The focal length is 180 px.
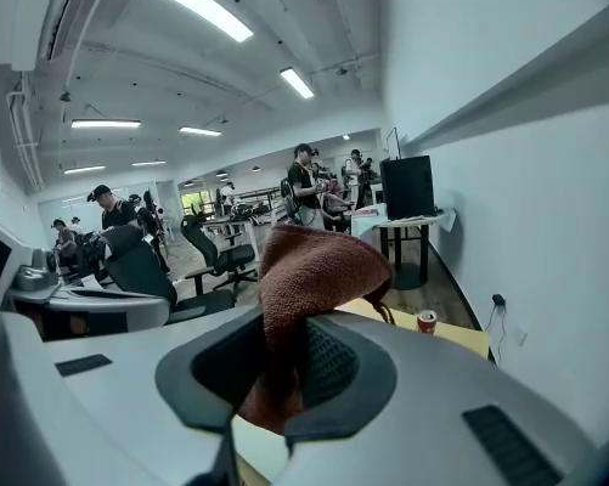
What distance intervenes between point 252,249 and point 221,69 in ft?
10.481

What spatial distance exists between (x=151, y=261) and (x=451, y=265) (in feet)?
8.809

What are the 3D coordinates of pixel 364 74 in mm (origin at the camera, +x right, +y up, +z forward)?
(1329, 3326, 2751)

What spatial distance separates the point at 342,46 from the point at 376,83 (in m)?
1.555

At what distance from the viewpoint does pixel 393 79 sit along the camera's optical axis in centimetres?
200.8

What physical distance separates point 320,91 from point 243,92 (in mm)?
1804

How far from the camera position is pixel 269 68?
8.015 ft

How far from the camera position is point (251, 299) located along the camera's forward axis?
6.837 feet

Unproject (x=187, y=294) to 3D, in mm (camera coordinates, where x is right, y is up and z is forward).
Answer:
(-1580, -765, 2250)

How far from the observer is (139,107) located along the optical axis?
234.7 centimetres

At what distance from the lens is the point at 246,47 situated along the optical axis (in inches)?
70.02

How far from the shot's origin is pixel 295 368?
100 millimetres

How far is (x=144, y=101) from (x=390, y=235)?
554.8 cm

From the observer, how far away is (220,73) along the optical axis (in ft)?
7.356

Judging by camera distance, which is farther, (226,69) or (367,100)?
(367,100)

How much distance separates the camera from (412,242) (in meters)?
2.715

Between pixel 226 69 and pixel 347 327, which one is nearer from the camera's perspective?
pixel 347 327

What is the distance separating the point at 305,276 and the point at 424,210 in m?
1.631

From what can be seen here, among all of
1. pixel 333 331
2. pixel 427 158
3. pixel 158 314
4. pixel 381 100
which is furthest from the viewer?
pixel 381 100

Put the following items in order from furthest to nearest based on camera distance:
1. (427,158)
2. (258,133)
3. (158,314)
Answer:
(258,133) > (427,158) > (158,314)

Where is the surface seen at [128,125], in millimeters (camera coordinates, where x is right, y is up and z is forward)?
(-3049, 1937, 1920)

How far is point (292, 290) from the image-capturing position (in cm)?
9.8

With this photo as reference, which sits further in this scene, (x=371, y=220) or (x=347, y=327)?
(x=371, y=220)
